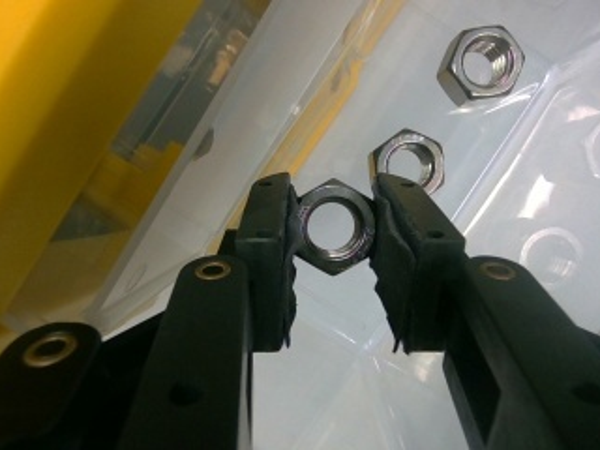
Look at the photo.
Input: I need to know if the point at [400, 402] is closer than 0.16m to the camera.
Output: no
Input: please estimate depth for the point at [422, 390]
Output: 0.359m
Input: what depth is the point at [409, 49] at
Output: 0.343m
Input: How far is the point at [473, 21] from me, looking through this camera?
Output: 0.341m
